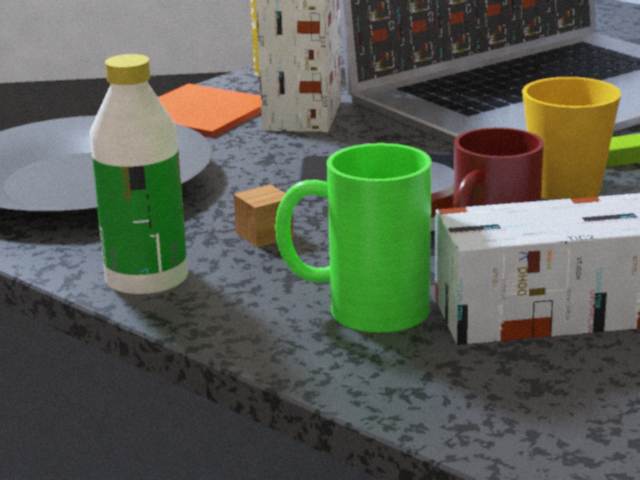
the point at (42, 69) depth estimate ... 4.03 m.
nearer to lens (the cup seen at (572, 132) / the point at (71, 108)) ... The cup seen at (572, 132).
the laptop seen at (476, 59) depth value ... 1.42 m.
distance from camera to the mug seen at (371, 235) ... 0.87 m.
